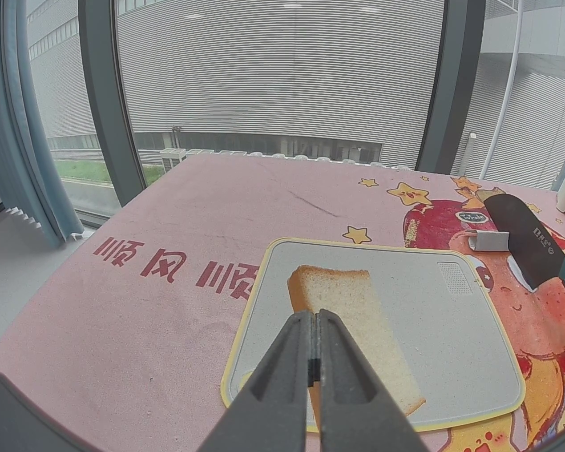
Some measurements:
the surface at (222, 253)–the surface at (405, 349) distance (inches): 8.8
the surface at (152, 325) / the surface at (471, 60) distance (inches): 37.9
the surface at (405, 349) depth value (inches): 7.0
